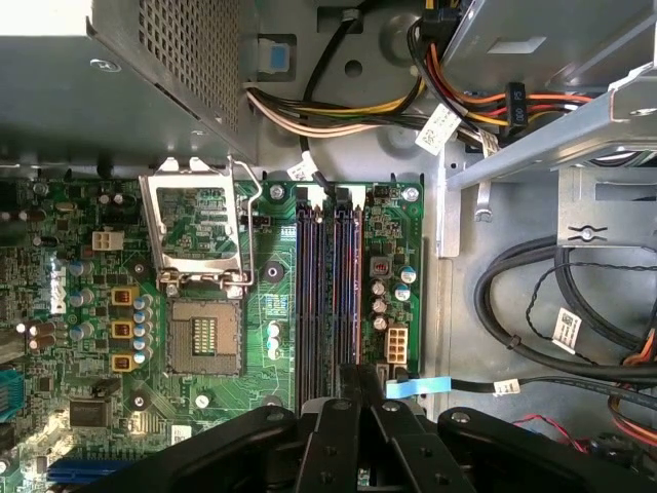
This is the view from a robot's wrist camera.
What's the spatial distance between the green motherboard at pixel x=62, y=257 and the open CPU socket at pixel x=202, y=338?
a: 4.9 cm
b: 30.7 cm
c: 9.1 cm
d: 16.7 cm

c

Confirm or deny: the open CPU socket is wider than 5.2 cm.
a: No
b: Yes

a

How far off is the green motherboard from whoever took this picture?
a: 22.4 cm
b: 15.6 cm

a

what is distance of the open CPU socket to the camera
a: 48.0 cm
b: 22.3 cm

b

